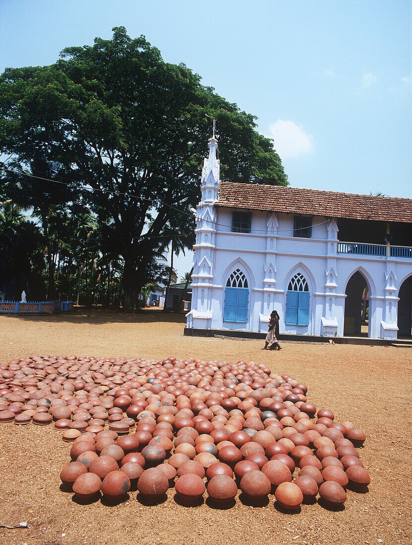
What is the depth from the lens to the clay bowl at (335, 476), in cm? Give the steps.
Edges: (322, 471), (348, 480)
Physical span across the view ≈ 29.7 cm
Span in the image = sqrt((348 - 322)^2 + (480 - 471)^2) = 28 px
Focal length ≈ 350 px
Depth = focal length * physical span / span in the image = 350 * 29.7 / 28 = 371.2 cm
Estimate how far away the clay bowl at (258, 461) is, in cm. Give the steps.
Edges: (249, 454), (264, 464)
Physical span across the view ≈ 20.6 cm
Span in the image = sqrt((264 - 249)^2 + (464 - 454)^2) = 18 px
Depth = focal length * physical span / span in the image = 350 * 20.6 / 18 = 400.6 cm
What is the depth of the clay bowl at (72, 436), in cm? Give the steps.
Edges: (62, 435), (80, 435)
Physical span across the view ≈ 23.8 cm
Span in the image = 80 - 62 = 18 px
Depth = focal length * physical span / span in the image = 350 * 23.8 / 18 = 462.8 cm
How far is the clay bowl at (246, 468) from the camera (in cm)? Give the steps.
Edges: (235, 479), (257, 464)
Physical span across the view ≈ 27.9 cm
Span in the image = sqrt((257 - 235)^2 + (479 - 464)^2) = 27 px
Depth = focal length * physical span / span in the image = 350 * 27.9 / 27 = 361.7 cm
